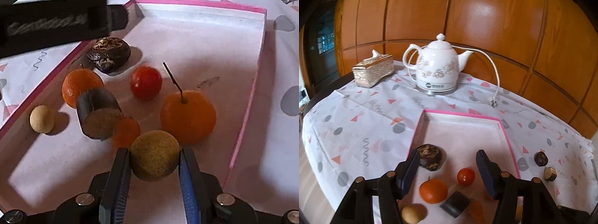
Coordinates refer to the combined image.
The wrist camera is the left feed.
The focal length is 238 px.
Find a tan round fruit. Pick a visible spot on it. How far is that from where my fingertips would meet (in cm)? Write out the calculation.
Where the fingertips would meet: pixel (155, 155), depth ≈ 12.9 cm
Tan round fruit: pixel (155, 155), depth ≈ 11.3 cm
Ahead = object depth - fingertip depth = 11.3 - 12.9 = -1.6 cm
Right of the fingertips ≈ 0.0 cm
Down from the fingertips ≈ -0.5 cm
Distance = sqrt(ahead^2 + right^2 + down^2) = sqrt((-1.6)^2 + 0.0^2 + (-0.5)^2) = 1.7 cm
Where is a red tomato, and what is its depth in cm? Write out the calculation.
Position in the image: (146, 83)
Opposite edges: (141, 101), (150, 66)
Apparent size = sqrt((150 - 141)^2 + (101 - 66)^2) = 36 px
Real size ≈ 3.2 cm
Distance = focal length * real size / apparent size = 238 * 3.2 / 36 = 21.2 cm
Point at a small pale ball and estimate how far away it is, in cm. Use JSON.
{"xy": [43, 119], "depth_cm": 19.9}
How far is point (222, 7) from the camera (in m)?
0.27
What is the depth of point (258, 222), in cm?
6.5
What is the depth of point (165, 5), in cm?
30.6
